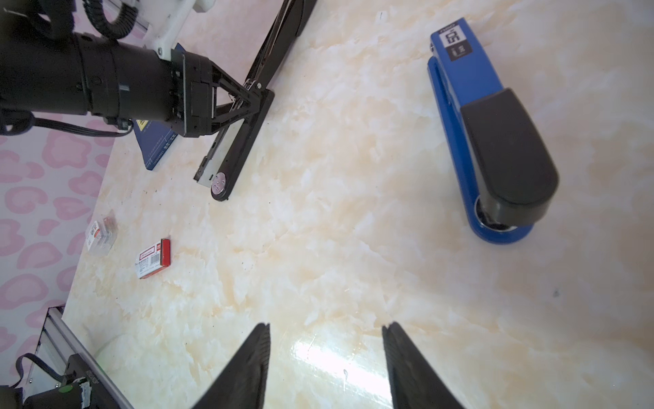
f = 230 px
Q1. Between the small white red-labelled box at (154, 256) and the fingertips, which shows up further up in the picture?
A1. the small white red-labelled box at (154, 256)

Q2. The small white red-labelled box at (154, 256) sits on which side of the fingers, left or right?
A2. left

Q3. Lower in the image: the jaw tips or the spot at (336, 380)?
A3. the spot at (336, 380)

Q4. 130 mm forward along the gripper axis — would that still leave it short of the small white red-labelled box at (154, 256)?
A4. yes

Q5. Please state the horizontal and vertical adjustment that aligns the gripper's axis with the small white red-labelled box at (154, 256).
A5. left by 255 mm, then down by 133 mm

